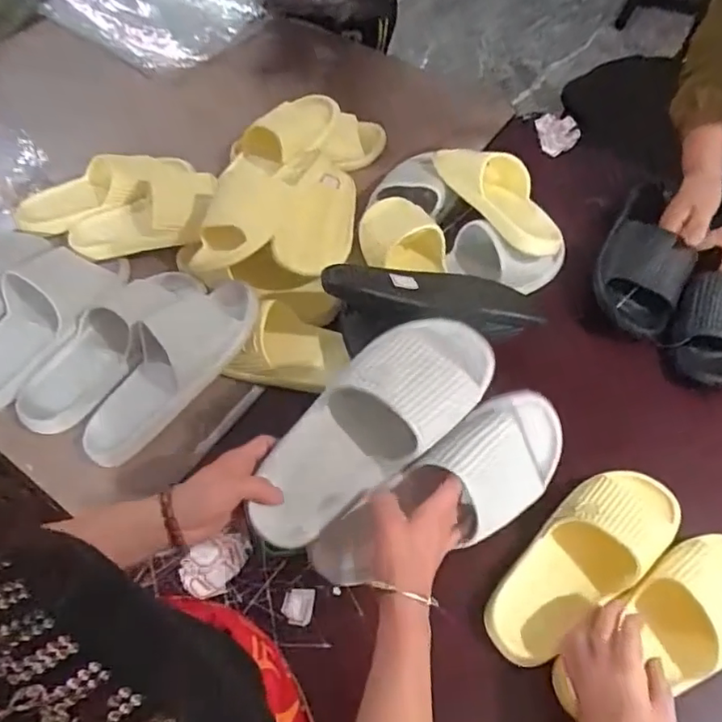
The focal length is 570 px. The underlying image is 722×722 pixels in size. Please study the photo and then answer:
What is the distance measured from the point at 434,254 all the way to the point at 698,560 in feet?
1.537

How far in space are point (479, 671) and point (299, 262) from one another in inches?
20.19

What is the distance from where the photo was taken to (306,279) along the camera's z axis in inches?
29.70

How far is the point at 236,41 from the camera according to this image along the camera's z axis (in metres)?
1.227

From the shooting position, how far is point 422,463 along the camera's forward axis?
51.0 centimetres

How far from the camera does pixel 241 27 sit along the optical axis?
122.2 cm

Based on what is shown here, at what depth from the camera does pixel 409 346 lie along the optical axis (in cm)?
52.0

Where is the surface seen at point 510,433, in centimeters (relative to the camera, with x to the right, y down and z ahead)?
(13.0, 6.3, 49.9)

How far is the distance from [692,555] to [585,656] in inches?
7.07

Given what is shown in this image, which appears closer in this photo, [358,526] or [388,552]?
[388,552]

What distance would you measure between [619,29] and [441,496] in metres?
2.270

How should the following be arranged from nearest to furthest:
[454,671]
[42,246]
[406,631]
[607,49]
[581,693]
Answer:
[406,631]
[581,693]
[454,671]
[42,246]
[607,49]

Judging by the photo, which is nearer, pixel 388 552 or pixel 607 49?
pixel 388 552

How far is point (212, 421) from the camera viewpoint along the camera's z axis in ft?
2.405

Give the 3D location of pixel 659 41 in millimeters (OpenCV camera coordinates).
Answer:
(1199, -1284, 2292)

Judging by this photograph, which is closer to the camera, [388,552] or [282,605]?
[388,552]

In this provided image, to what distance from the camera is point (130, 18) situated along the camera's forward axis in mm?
1213

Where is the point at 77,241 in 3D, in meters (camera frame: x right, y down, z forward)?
(-0.411, -0.174, 0.828)

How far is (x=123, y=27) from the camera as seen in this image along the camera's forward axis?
1.130 meters

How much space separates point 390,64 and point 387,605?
4.703 ft

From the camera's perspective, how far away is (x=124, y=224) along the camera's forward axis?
0.839m

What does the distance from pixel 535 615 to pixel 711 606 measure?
0.573ft

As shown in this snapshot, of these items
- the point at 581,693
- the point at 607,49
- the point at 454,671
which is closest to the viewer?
the point at 581,693
